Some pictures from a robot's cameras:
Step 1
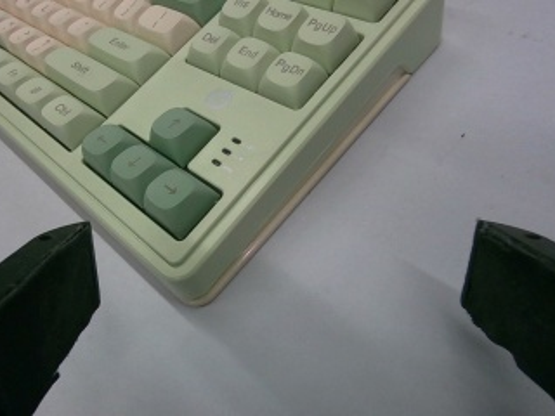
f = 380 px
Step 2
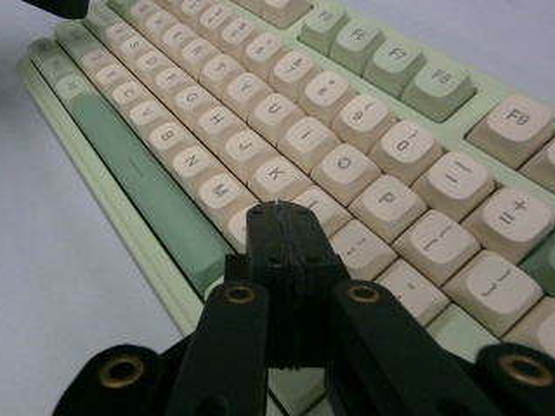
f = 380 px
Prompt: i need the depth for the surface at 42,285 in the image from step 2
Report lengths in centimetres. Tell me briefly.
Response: 15.8 centimetres, roughly.

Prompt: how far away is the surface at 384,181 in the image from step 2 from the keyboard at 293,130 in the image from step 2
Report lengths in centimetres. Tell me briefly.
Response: Approximately 3.8 centimetres.

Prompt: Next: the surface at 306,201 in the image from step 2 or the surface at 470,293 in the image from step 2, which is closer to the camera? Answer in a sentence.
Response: It looks like the surface at 470,293 in the image from step 2 is nearer.

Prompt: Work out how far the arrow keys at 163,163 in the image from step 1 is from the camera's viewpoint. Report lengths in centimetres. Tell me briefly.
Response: About 11.8 centimetres.

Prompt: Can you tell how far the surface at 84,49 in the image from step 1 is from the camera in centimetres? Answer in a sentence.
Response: The depth is 16.1 centimetres.

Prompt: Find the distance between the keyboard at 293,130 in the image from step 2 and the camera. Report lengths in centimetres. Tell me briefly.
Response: Roughly 14.2 centimetres from the viewpoint.

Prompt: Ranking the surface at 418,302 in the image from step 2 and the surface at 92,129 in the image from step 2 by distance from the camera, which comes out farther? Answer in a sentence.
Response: The more distant is the surface at 92,129 in the image from step 2.

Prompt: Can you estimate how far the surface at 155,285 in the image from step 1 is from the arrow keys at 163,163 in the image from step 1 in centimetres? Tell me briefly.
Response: roughly 4.2 centimetres

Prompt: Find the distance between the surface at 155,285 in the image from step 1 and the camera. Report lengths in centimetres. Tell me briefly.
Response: Maybe 12.6 centimetres.

